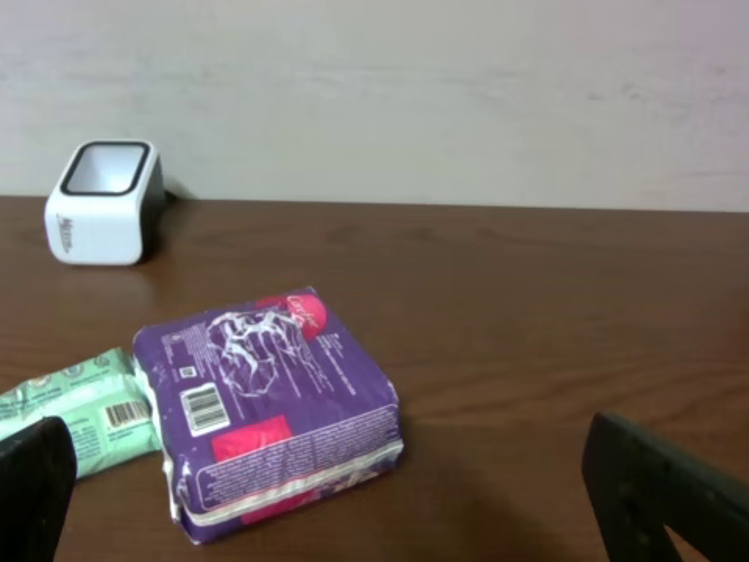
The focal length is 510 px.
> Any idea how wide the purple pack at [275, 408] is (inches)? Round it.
Around 4 inches
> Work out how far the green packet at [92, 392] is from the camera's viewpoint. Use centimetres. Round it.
Around 28 centimetres
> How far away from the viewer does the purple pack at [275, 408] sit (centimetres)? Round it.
Around 24 centimetres
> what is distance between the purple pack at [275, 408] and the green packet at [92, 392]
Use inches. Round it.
Around 5 inches
